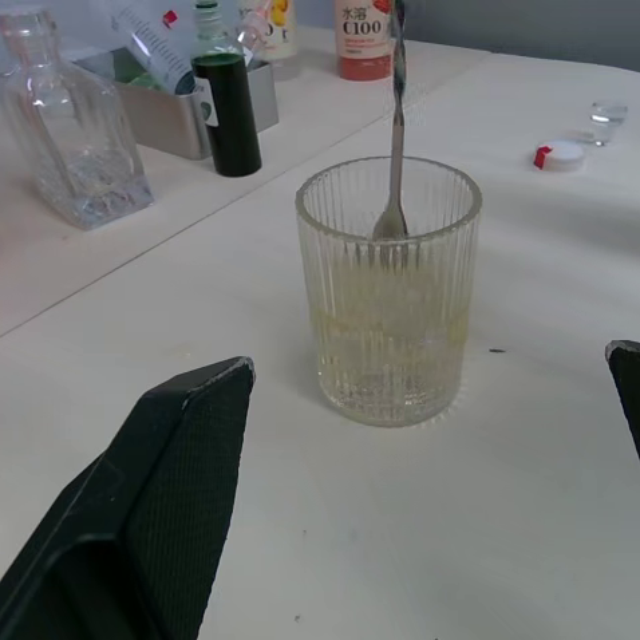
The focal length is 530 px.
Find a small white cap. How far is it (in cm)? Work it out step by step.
Pixel: (557, 154)
Edges: (534, 155), (584, 155)
Size in pixels = 584 - 534 = 50 px
Real size ≈ 3.9 cm
Distance from the camera = focal length * real size / size in pixels = 530 * 3.9 / 50 = 41.3 cm
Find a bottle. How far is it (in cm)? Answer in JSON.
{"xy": [63, 111], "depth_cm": 32.1}
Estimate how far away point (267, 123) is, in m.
0.49
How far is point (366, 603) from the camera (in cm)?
17.3
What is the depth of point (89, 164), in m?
0.34
